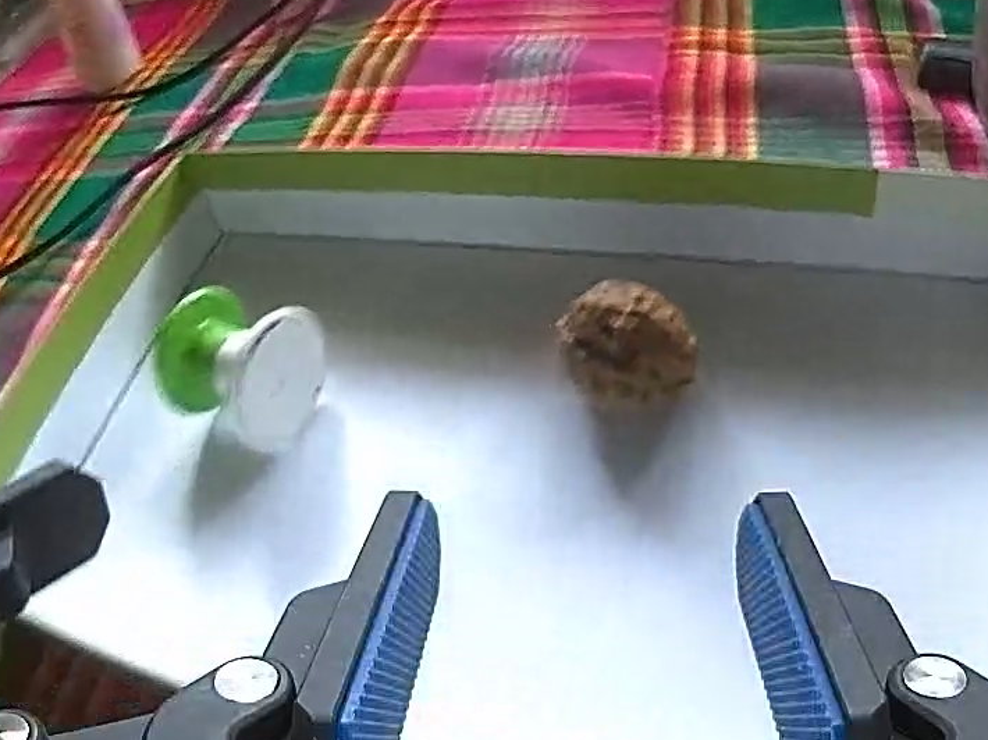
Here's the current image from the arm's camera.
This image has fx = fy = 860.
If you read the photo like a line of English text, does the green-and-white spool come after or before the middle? before
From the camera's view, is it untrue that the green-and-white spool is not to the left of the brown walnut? yes
